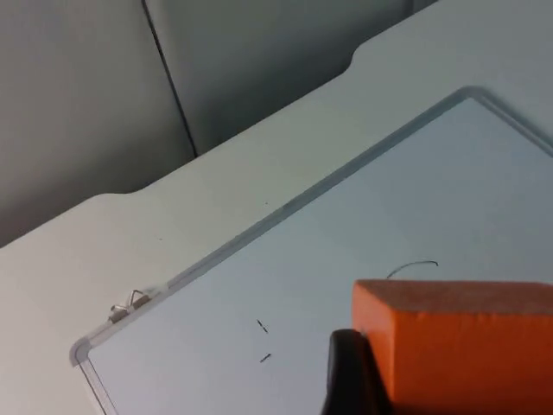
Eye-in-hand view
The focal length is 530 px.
(1) What's the distance from my viewpoint to the spot at pixel [249, 159]? I need it in cm. Reply in plain English.
Solution: The spot at pixel [249, 159] lies at roughly 68.8 centimetres from the camera.
(2) What's the distance from my viewpoint to the spot at pixel [409, 267]? I need it in cm. Reply in plain English.
Solution: The spot at pixel [409, 267] lies at roughly 57.8 centimetres from the camera.
(3) What's the distance from my viewpoint to the spot at pixel [237, 211]? I need it in cm. Reply in plain English.
Solution: The spot at pixel [237, 211] lies at roughly 64.7 centimetres from the camera.
(4) What's the distance from my viewpoint to the spot at pixel [187, 288]? I need it in cm. Reply in plain English.
Solution: The spot at pixel [187, 288] lies at roughly 59.1 centimetres from the camera.
(5) What's the distance from my viewpoint to the spot at pixel [129, 152]? I need it in cm. Reply in plain English.
Solution: The spot at pixel [129, 152] lies at roughly 71.4 centimetres from the camera.
(6) What's the distance from my viewpoint to the spot at pixel [227, 162]? I need it in cm. Reply in plain English.
Solution: The spot at pixel [227, 162] lies at roughly 68.9 centimetres from the camera.
(7) Give me the depth of the spot at pixel [394, 86]. I need it in cm. Reply in plain English.
Solution: The photo places the spot at pixel [394, 86] at a depth of 73.2 centimetres.
